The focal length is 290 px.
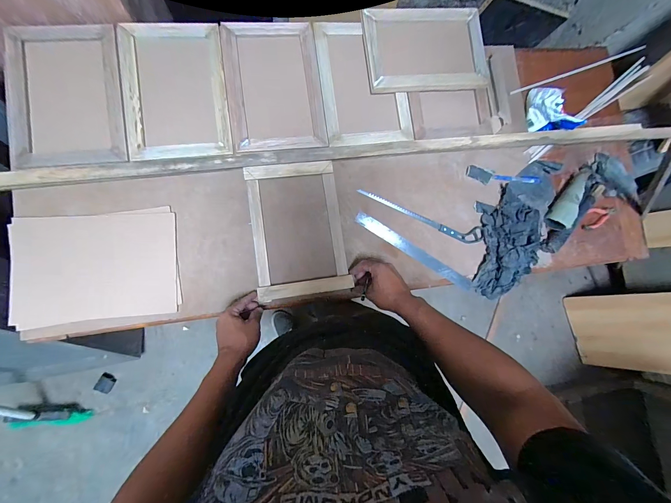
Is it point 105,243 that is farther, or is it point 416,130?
point 416,130

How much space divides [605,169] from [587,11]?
605 millimetres

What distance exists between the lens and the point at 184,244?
622 mm

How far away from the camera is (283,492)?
0.209m

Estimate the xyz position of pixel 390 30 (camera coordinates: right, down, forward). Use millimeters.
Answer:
(131, -524, 687)

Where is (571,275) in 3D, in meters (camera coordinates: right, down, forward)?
(1.274, 0.128, 1.566)

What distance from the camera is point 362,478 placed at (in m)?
0.224

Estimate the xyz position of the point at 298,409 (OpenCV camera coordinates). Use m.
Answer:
(-0.037, 0.158, 0.290)

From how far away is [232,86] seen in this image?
0.649 metres

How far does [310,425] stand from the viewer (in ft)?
0.905

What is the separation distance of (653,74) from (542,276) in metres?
0.961

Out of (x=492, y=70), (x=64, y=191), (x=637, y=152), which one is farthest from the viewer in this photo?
(x=637, y=152)

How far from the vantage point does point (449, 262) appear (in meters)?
0.710

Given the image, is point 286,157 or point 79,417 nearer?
point 286,157

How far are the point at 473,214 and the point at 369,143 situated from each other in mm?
312

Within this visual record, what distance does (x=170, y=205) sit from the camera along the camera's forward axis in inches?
24.49

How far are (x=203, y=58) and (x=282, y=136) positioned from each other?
237mm

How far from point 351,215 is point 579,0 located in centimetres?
111.6

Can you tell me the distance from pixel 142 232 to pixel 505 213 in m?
0.816

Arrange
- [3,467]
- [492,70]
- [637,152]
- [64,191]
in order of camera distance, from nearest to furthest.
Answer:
[64,191] → [492,70] → [637,152] → [3,467]

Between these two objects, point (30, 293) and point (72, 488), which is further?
point (72, 488)

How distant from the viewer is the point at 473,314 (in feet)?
4.765

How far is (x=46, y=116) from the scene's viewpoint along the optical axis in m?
0.597
